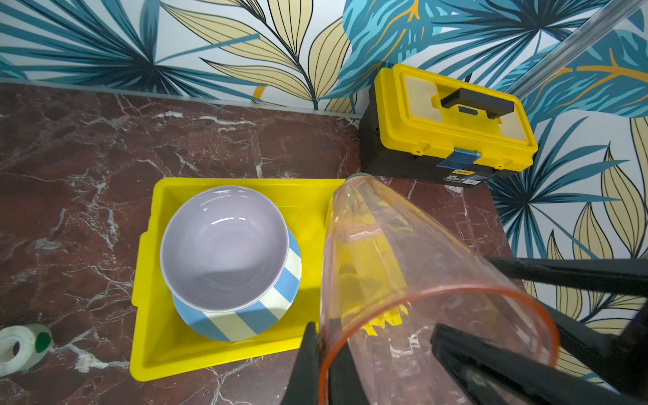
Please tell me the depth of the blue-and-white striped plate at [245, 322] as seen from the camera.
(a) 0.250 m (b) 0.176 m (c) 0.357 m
(c) 0.357 m
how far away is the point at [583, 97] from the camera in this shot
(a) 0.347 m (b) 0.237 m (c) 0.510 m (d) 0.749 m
(c) 0.510 m
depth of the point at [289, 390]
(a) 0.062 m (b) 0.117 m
(a) 0.062 m
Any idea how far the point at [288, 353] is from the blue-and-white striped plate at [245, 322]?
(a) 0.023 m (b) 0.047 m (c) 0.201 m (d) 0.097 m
(d) 0.097 m
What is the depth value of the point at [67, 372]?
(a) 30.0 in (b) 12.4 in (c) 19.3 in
(b) 12.4 in
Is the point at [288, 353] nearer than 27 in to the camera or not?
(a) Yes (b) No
(a) Yes
